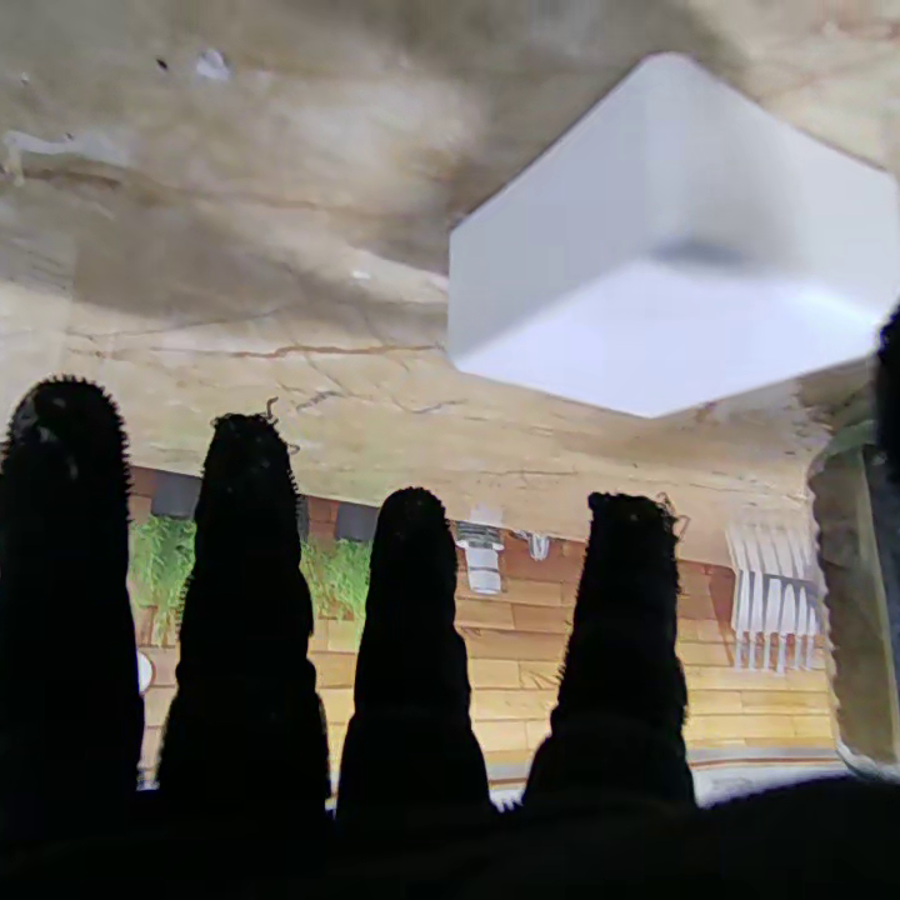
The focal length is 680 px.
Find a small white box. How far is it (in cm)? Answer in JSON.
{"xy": [679, 264], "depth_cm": 9.6}
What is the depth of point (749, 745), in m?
0.839
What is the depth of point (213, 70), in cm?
10.5
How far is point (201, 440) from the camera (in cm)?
33.1
